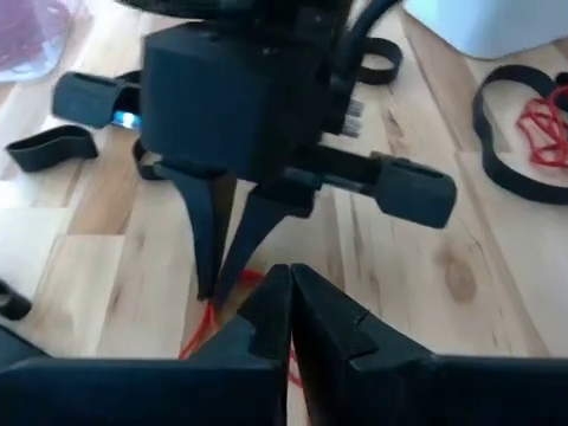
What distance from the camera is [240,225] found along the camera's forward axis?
0.180 m

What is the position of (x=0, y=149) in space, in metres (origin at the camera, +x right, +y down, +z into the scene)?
(-0.212, -0.047, 0.270)

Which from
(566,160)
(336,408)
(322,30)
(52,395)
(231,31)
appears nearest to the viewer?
(52,395)

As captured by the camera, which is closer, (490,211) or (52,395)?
(52,395)

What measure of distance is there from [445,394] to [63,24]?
0.439 meters

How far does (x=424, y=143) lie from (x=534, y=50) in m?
0.176

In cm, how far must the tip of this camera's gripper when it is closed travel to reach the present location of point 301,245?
12.2

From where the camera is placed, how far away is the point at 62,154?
0.846 feet

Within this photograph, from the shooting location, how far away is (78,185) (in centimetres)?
25.3

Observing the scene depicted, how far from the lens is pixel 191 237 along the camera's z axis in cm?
23.2

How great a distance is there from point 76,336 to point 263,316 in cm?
16.6

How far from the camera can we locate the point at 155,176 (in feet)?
0.835

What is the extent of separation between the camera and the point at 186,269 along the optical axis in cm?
21.9

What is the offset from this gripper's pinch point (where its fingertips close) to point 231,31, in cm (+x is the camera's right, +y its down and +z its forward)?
(-2.0, -8.0, 1.6)

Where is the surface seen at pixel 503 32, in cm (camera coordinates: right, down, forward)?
(18.2, -15.0, 33.0)

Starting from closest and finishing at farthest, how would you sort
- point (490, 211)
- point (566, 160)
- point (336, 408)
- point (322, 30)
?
point (336, 408)
point (322, 30)
point (490, 211)
point (566, 160)

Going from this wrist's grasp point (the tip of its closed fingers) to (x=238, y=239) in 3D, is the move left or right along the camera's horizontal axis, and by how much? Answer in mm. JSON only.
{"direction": "left", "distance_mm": 25}

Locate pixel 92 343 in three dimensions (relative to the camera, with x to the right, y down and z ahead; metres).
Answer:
(-0.099, 0.068, 0.191)

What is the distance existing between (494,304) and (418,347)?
17.9 cm

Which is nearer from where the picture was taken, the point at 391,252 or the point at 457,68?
the point at 391,252

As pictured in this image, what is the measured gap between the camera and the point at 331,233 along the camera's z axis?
0.780ft

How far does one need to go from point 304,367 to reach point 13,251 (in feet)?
0.713

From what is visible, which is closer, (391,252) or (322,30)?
(322,30)

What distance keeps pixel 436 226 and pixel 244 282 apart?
0.108 m

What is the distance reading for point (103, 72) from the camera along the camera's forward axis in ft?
1.080

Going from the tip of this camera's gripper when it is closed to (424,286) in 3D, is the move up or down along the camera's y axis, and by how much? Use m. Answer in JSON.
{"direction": "down", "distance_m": 0.021}

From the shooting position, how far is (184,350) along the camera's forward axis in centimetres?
19.1
